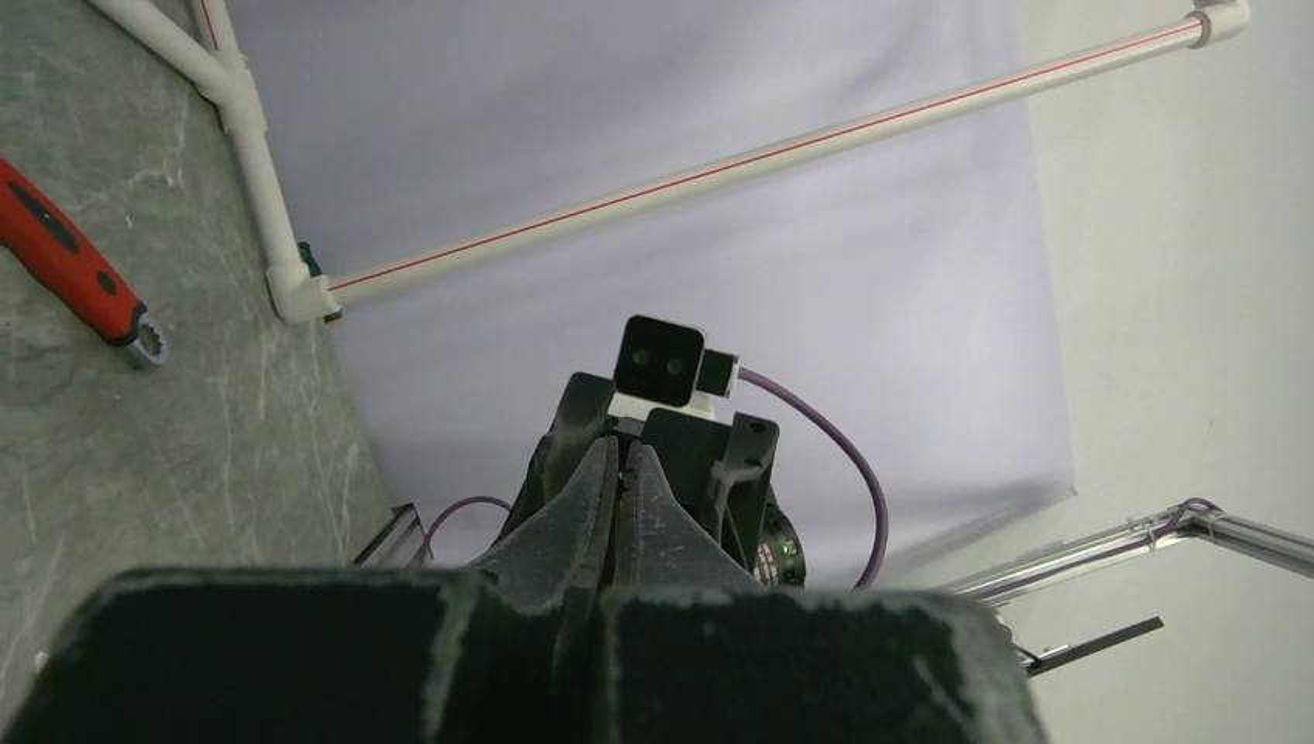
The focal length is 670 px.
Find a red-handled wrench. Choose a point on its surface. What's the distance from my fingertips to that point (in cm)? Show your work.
Where the fingertips would meet: pixel (627, 454), depth ≈ 14.9 cm
Red-handled wrench: pixel (61, 259), depth ≈ 32.3 cm
Forward = object depth - fingertip depth = 32.3 - 14.9 = 17.4 cm
Right of the fingertips ≈ -28.4 cm
Down from the fingertips ≈ -7.4 cm
Distance = √(forward² + right² + down²) = √(17.4² + (-28.4)² + (-7.4)²) = 34.1 cm
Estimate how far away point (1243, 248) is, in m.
0.936
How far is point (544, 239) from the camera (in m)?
0.584
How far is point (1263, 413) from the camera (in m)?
0.993
